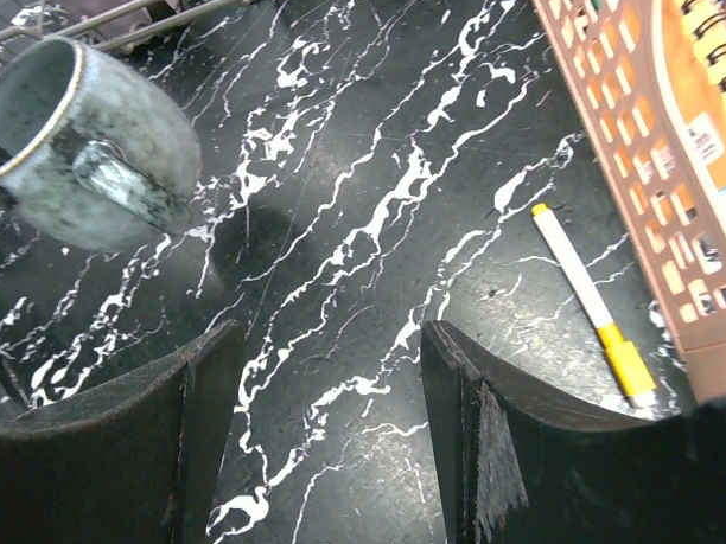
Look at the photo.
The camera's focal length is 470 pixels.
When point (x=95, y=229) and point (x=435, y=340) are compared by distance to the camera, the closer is point (x=435, y=340).
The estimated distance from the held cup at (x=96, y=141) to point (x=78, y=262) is 20.8 cm.
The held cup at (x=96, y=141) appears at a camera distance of 19.7 cm.
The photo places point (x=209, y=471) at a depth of 11.4 cm.
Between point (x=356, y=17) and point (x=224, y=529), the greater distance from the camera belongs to point (x=356, y=17).
